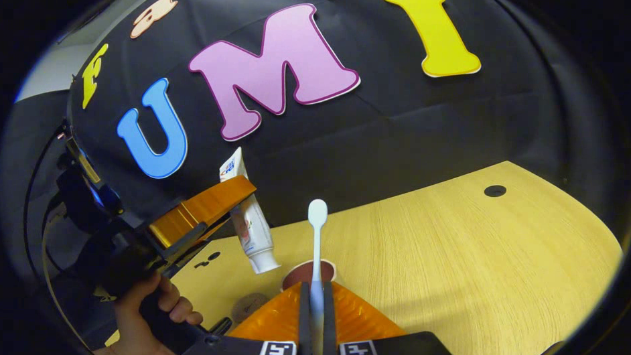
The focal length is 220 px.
Prompt: Please report the distance between the lens and the white toothbrush at pixel (317, 226). (in mm) Return JSON.
Response: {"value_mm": 159}

Prompt: Distance of pixel (345, 108) from the lens (mm)? Return JSON.
Response: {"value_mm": 456}

Prompt: the wooden desktop at pixel (454, 258) or the round brownish coaster at pixel (249, 307) nearer to camera
Return JSON.
Response: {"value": "wooden desktop"}

